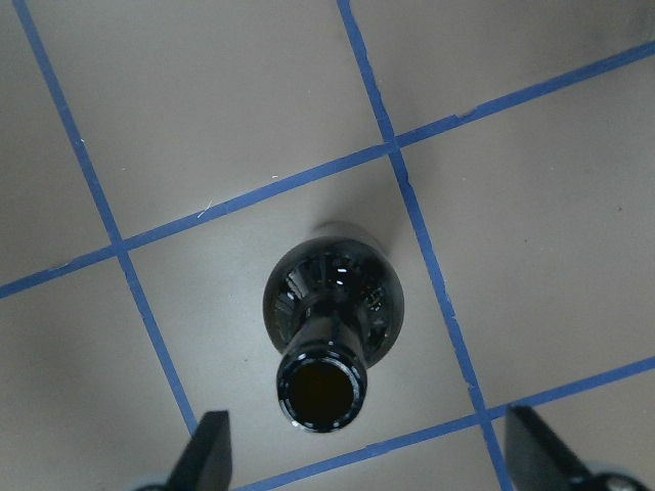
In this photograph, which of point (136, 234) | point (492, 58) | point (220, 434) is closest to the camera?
point (220, 434)

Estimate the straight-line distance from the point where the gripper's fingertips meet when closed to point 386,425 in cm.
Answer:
26.4

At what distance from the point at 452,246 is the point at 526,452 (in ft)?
0.849

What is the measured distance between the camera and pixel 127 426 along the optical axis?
0.418 m

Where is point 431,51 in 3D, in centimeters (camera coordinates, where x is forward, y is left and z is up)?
(36.2, -7.5, 14.6)

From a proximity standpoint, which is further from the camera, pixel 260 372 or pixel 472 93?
pixel 260 372

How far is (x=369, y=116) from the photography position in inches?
14.60

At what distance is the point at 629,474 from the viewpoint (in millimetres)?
397

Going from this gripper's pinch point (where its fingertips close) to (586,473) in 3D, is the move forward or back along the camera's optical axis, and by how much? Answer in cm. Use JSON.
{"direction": "back", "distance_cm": 4.8}

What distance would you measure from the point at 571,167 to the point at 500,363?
167mm

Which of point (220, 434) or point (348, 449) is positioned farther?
point (348, 449)

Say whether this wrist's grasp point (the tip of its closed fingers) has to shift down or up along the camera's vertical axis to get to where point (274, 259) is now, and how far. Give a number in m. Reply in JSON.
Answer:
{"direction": "up", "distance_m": 0.046}

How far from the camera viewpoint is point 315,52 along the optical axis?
0.367 m

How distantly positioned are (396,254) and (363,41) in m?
0.168

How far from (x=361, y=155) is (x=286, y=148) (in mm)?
61

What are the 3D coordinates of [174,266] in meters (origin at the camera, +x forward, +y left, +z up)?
(0.396, 0.133, -0.020)

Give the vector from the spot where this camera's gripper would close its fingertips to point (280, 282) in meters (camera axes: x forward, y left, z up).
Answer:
(0.071, 0.036, 0.040)

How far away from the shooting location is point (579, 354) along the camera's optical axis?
38.6 centimetres

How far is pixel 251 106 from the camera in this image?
375 mm

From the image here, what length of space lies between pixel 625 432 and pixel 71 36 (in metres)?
0.558

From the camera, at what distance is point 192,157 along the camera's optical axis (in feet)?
1.256

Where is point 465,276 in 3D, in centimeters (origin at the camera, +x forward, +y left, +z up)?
(38.3, -10.7, -2.8)

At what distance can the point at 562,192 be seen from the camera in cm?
37.0

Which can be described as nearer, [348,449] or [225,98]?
[225,98]

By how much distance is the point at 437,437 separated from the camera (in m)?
0.403

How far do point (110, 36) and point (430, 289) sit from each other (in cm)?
32.7

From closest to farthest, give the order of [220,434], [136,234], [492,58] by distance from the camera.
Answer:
[220,434], [492,58], [136,234]
